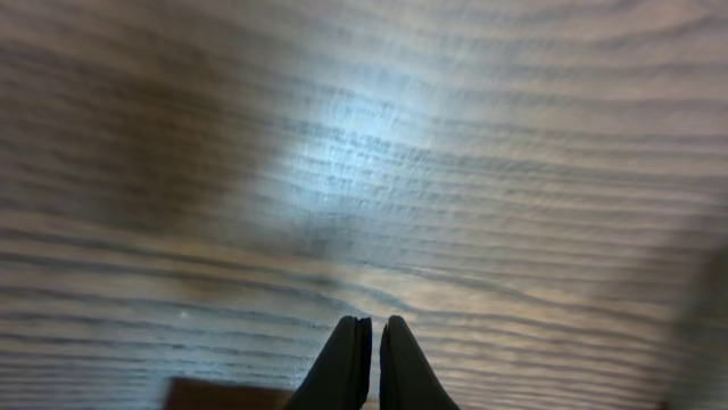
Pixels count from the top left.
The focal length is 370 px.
Could you tell me how far apart the point at (x=688, y=354) and the point at (x=164, y=141) really are, in centimeters? Tell me briefly. Roughly 24.0 cm in a straight line.
Judging by depth only, is the point at (x=73, y=268) nearer to the viewer than the point at (x=693, y=126)? Answer yes or no. Yes.
How far off is the point at (x=606, y=91) from whoever took this picture, in centimeters? Tell me briefly. Depth: 13.5 cm.
What's the range from the camera to the point at (x=613, y=87), in centimeters? Answer in a sentence. It's 13.6 cm away.
Next, the distance between the point at (x=613, y=87) and the point at (x=415, y=80). Answer in centimeters. Tell me briefly. Best guess: 8.0 cm.
What depth does the camera see the point at (x=415, y=80) at, in centimeters? Answer in a sentence. Its depth is about 11.4 cm.
